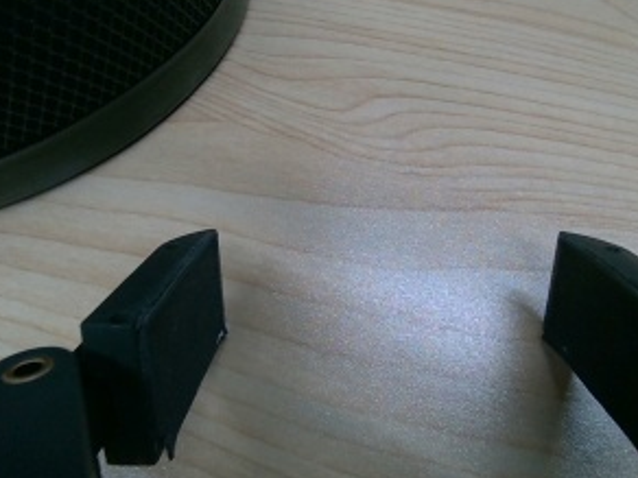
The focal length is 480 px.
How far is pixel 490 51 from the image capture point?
0.477 feet

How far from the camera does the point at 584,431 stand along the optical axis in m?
0.093

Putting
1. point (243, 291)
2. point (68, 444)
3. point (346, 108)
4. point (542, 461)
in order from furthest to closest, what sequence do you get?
1. point (346, 108)
2. point (243, 291)
3. point (542, 461)
4. point (68, 444)

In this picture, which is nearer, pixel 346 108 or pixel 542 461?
pixel 542 461

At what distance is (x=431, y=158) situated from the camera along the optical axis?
0.415ft

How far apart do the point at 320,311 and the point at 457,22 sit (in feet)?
0.354

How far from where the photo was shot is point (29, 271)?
116 mm

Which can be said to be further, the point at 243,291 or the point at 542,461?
the point at 243,291

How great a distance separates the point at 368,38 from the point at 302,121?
0.132ft

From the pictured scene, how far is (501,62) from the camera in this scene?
143mm

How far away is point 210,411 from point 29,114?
0.076 meters

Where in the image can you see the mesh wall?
(20, 66)

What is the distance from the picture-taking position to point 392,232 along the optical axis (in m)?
0.116

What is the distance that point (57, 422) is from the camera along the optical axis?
0.051 metres

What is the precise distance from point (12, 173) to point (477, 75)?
0.128 metres

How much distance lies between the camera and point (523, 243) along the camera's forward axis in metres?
0.114

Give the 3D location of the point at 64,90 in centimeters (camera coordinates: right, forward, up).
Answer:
(-5.7, 10.8, 3.3)

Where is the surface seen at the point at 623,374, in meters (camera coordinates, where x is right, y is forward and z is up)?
(0.046, 0.069, -0.020)
